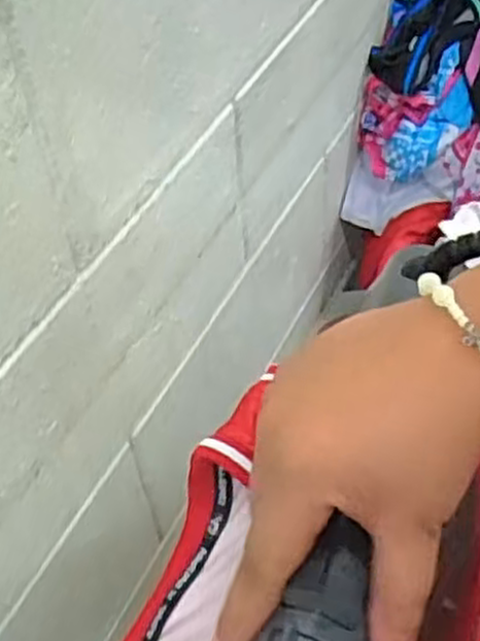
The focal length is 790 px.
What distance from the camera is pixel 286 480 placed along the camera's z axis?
0.279 metres

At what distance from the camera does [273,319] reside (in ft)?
3.132

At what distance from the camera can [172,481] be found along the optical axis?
76.7cm

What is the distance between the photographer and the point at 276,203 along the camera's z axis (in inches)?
32.38

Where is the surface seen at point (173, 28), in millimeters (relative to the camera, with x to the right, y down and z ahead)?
(-44, -191, 501)

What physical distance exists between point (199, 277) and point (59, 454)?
210 mm

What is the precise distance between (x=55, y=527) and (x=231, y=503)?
0.181 meters

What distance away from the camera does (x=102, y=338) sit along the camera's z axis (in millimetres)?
566

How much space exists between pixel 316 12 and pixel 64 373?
423mm

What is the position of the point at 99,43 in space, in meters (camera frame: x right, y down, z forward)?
(-0.081, -0.159, 0.441)

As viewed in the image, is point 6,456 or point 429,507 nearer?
point 429,507

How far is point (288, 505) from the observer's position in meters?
0.281

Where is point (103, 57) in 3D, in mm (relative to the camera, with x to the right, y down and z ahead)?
(-80, -153, 448)

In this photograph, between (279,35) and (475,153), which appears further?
(475,153)

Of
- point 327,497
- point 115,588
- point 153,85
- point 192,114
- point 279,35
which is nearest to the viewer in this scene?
point 327,497

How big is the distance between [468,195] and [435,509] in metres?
0.699

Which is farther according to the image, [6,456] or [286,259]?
[286,259]

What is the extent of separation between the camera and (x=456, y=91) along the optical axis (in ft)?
2.946

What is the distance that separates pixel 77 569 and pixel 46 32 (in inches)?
18.13

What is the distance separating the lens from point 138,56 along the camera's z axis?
480 mm

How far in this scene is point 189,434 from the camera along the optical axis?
0.756 metres

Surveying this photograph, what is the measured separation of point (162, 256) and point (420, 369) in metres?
0.373

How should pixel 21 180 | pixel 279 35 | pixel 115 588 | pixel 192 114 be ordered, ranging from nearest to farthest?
pixel 21 180
pixel 192 114
pixel 279 35
pixel 115 588
